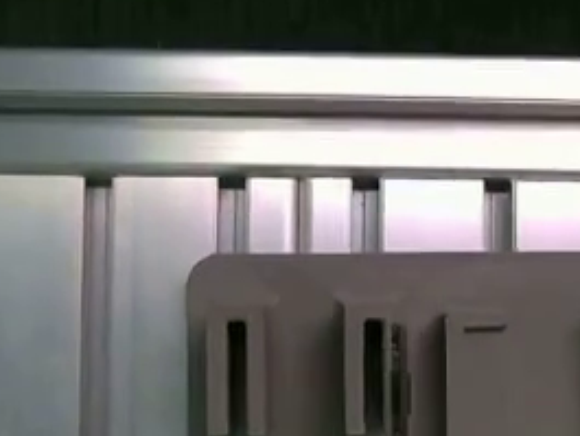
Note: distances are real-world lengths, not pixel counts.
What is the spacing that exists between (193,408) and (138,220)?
2.27 inches

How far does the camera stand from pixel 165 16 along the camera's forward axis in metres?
1.106

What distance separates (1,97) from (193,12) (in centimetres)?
86.8

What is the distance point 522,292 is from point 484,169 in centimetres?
3.9

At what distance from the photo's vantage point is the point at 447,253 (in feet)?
0.820

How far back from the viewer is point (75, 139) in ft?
0.867

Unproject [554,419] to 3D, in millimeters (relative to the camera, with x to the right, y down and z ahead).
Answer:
(77, 58, 243)

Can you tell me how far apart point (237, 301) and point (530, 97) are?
0.106 metres

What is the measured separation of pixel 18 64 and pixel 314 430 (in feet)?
0.453

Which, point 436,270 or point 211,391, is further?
point 436,270

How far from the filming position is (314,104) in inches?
10.38

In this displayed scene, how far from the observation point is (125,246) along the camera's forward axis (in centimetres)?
25.9

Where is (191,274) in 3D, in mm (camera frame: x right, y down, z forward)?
(-28, 17, 253)

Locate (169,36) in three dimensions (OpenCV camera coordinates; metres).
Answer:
(-0.146, -0.222, 1.103)

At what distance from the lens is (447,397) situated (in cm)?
23.5

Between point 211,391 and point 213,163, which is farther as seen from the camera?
point 213,163

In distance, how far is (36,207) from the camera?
0.262 m

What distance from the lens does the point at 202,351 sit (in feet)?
0.824

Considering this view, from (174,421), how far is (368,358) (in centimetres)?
6.0

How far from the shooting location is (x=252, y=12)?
3.622 feet
